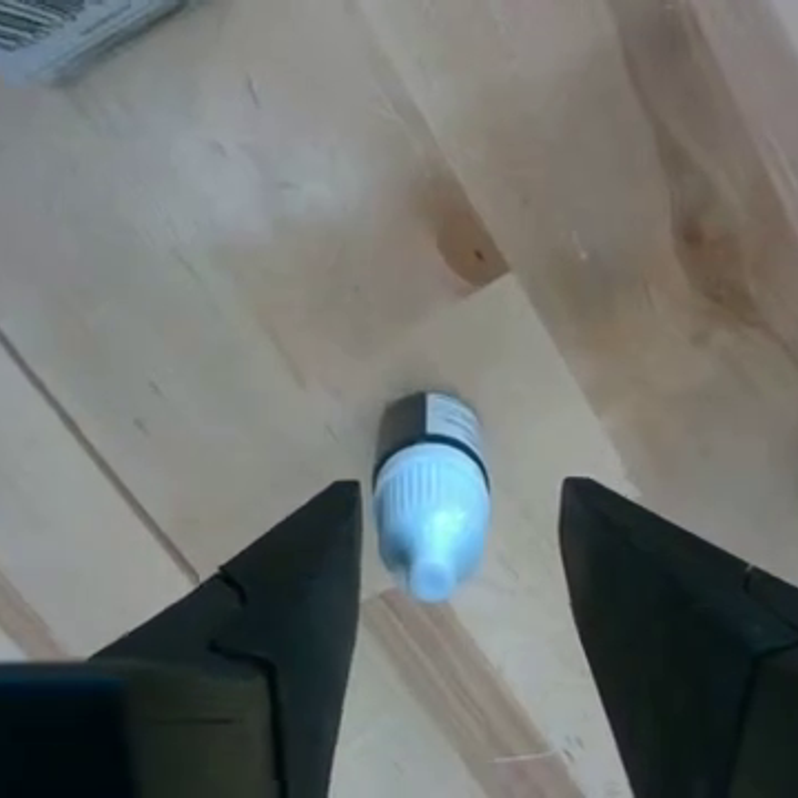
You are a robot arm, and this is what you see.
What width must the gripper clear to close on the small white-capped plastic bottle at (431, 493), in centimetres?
The width across the small white-capped plastic bottle at (431, 493) works out to 1.7 cm.
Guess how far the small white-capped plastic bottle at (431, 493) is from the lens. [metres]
The small white-capped plastic bottle at (431, 493) lies at roughly 0.099 m from the camera.
